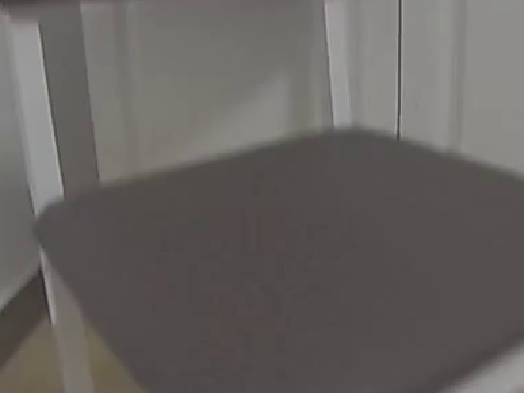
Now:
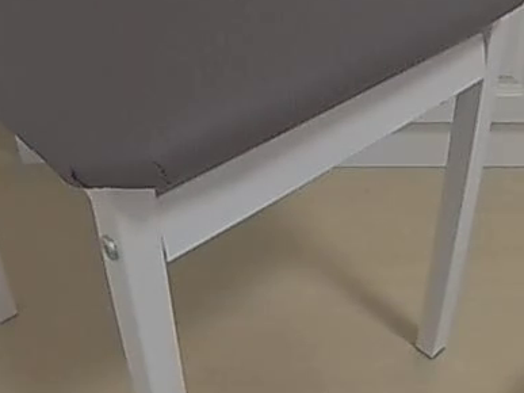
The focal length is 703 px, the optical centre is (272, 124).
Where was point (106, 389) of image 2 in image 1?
out of view
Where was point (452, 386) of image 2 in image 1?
out of view
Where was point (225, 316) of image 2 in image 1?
out of view
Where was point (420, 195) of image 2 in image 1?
out of view
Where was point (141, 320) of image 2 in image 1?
out of view
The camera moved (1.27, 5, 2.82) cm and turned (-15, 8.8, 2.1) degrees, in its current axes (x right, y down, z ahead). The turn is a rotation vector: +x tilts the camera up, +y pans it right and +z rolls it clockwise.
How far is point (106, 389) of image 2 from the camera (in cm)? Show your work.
Match in image 1: out of view, so can't triangulate
Estimated depth ≈ 70.4 cm
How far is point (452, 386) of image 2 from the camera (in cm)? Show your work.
Match in image 1: out of view, so can't triangulate
Estimated depth ≈ 70.4 cm
